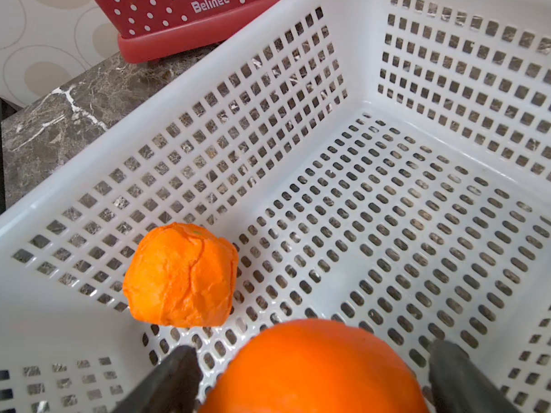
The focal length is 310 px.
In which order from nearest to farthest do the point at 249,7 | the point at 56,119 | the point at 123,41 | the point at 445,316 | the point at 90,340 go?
1. the point at 445,316
2. the point at 90,340
3. the point at 249,7
4. the point at 123,41
5. the point at 56,119

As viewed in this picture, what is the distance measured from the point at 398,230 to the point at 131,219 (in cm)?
18.8

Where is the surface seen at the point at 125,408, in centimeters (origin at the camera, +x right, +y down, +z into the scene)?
(-3.2, 4.1, 7.5)

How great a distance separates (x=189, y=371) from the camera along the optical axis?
97mm

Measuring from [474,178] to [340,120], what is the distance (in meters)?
0.12

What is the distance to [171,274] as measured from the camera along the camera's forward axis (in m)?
0.18

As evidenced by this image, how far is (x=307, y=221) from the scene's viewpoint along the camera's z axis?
0.24 metres

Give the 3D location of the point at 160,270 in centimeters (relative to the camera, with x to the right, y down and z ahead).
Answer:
(-6.3, 3.3, 18.5)

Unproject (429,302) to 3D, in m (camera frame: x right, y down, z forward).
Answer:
(0.100, 0.058, 0.190)

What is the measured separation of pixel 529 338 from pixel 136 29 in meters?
0.46

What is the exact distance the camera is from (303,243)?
235 mm

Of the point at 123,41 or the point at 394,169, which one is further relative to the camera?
the point at 123,41

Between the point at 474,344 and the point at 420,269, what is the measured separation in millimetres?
50

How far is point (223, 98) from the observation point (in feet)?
0.72

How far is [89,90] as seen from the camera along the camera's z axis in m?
0.43

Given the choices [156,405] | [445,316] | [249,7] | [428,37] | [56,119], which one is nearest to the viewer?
[156,405]

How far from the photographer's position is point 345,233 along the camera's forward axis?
0.23 meters

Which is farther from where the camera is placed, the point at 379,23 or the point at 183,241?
the point at 379,23

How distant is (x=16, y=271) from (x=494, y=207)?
307 millimetres

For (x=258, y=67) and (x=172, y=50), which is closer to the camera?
(x=258, y=67)

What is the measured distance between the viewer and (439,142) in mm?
235

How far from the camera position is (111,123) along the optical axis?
0.39 metres

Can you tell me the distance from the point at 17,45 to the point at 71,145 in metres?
0.21
